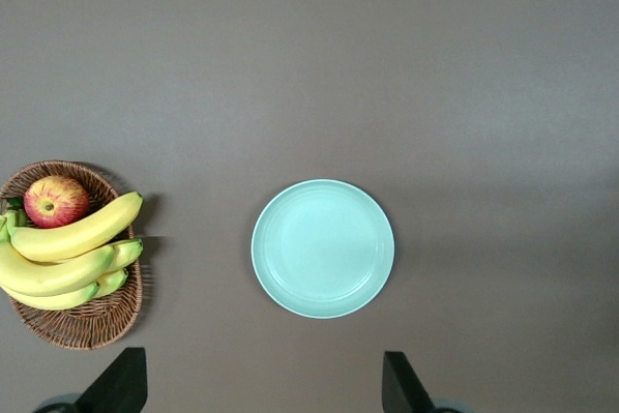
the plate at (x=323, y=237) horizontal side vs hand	right
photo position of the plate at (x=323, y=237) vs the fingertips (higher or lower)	higher
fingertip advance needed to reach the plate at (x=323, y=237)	41.4 centimetres
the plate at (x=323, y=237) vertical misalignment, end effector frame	up: 0.3 centimetres
